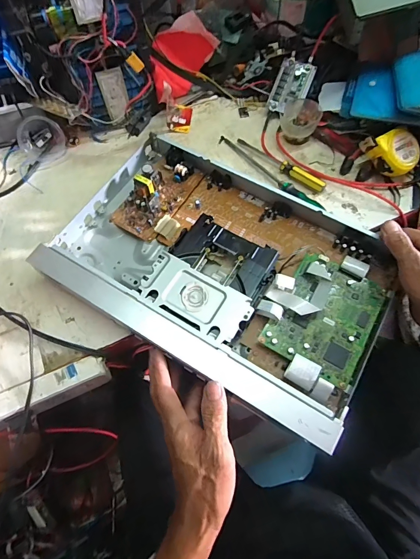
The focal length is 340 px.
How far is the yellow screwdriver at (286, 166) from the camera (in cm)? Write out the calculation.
Opposite edges: (239, 139), (323, 190)
Actual size across the view ≈ 16.1 cm
Apparent size = √((323 − 239)² + (190 − 139)²) = 98 px
Distance = focal length × actual size ÷ apparent size = 340 × 16.1 ÷ 98 = 55.9 cm
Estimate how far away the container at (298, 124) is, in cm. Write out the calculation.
Opposite edges: (312, 100), (287, 141)
Actual size across the view ≈ 8.2 cm
Apparent size = √((312 − 287)² + (141 − 100)²) = 48 px
Distance = focal length × actual size ÷ apparent size = 340 × 8.2 ÷ 48 = 58.1 cm
